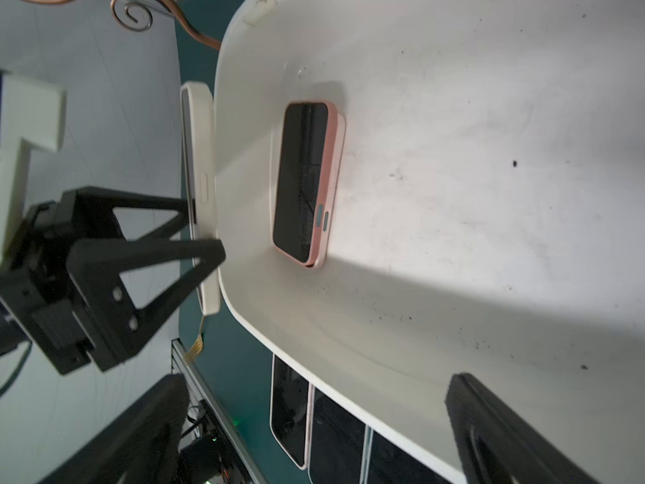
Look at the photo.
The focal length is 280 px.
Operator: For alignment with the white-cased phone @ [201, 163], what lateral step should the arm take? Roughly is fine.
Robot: 3 inches to the left
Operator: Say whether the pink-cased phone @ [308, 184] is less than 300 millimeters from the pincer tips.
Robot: yes
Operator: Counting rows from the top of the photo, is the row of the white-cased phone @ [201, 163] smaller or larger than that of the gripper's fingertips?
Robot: smaller
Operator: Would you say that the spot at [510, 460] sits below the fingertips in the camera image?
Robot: yes
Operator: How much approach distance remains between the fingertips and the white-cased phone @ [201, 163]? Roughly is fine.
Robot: about 5 inches
